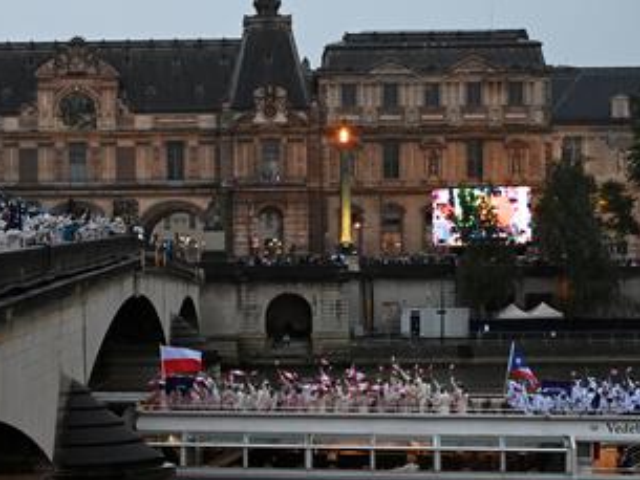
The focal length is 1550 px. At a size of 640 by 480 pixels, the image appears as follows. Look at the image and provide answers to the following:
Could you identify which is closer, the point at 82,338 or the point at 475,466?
the point at 82,338

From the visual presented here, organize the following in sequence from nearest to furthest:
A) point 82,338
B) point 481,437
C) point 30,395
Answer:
point 30,395 → point 82,338 → point 481,437

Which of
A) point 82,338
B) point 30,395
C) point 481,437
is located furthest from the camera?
point 481,437

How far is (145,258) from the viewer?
61111mm

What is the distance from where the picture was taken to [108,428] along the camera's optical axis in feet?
106

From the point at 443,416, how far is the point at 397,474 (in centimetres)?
239

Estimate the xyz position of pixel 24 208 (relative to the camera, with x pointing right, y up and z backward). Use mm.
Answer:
(-12281, 1313, -63751)

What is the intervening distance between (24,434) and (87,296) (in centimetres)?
978

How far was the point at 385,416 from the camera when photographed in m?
45.5

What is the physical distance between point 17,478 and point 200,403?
1720 cm

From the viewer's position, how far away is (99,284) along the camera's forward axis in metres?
42.2

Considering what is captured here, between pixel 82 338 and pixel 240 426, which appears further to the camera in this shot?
pixel 240 426

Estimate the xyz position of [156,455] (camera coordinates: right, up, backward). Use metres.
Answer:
(-3.37, -4.45, -31.73)

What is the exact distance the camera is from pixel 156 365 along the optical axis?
206 feet

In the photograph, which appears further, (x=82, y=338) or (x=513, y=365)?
(x=513, y=365)

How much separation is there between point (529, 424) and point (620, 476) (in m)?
3.03

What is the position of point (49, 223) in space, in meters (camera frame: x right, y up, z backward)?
(-8.33, 0.52, -47.31)

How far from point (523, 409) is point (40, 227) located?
15.1 m

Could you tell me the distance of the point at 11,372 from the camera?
91.0 feet

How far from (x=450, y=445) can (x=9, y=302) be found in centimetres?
2117

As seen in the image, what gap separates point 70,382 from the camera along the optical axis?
34842 mm

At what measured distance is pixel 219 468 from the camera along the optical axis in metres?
44.7

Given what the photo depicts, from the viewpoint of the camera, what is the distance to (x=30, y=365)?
98.1 feet
